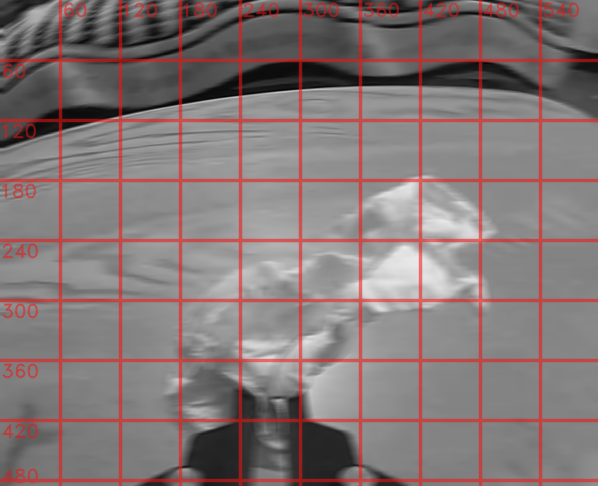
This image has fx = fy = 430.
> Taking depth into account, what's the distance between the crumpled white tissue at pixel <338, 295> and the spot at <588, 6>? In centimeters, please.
Approximately 203.3 centimetres
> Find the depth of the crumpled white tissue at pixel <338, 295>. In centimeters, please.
Approximately 11.5 centimetres
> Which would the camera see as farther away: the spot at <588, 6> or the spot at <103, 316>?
The spot at <588, 6>
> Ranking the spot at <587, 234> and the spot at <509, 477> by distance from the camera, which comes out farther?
The spot at <587, 234>
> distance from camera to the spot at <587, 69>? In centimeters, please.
Approximately 155.2 centimetres
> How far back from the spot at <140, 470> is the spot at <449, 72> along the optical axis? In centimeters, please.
Approximately 59.7 centimetres
